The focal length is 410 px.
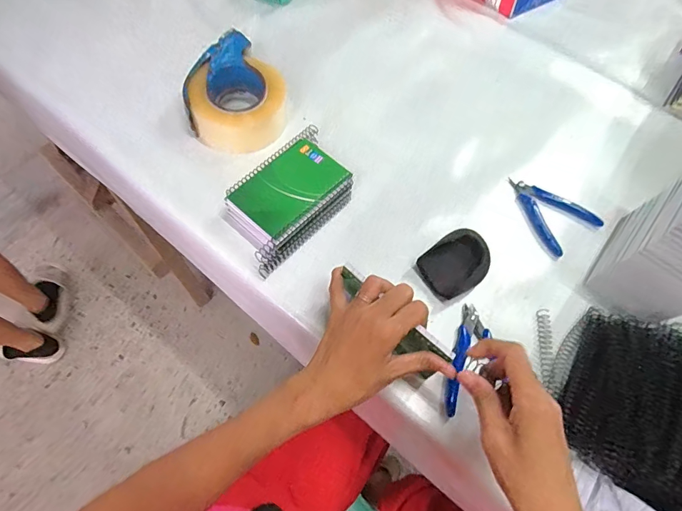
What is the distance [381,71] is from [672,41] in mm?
503

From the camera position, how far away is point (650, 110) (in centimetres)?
64.0

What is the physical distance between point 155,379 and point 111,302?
272mm

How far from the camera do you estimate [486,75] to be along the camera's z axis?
643mm

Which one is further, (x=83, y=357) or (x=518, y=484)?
(x=83, y=357)

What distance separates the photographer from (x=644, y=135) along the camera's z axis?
2.022 ft

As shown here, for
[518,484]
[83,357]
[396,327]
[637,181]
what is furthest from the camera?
[83,357]

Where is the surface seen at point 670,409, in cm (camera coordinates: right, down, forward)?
(29.5, 13.9, 38.7)

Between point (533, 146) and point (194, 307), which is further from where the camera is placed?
point (194, 307)

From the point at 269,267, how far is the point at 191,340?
2.699 feet

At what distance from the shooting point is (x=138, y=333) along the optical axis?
1.157m

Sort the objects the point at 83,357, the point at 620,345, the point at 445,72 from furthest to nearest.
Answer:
the point at 83,357 → the point at 445,72 → the point at 620,345

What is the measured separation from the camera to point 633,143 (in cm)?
61.2

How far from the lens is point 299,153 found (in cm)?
49.6

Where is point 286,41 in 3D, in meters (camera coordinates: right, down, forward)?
(-0.088, -0.337, 0.642)

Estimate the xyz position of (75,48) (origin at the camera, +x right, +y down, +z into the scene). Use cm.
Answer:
(-49.4, -38.3, 73.0)

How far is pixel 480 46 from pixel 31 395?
4.275 feet

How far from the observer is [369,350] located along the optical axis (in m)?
0.356

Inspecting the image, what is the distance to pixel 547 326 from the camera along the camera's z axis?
18.52 inches

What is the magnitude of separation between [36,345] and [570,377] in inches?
48.28

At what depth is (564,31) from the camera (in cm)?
70.9

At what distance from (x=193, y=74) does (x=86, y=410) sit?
3.175 ft
